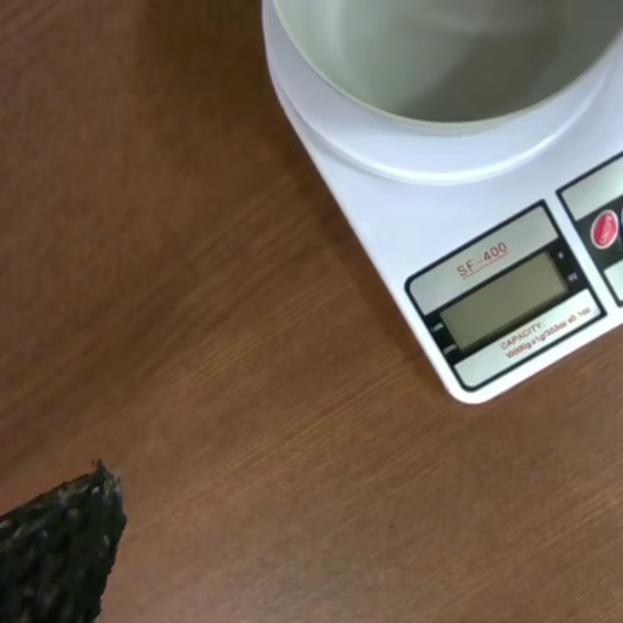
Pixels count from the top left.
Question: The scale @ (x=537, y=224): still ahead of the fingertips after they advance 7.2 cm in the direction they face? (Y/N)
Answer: Y

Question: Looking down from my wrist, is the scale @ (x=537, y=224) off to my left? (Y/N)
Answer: N

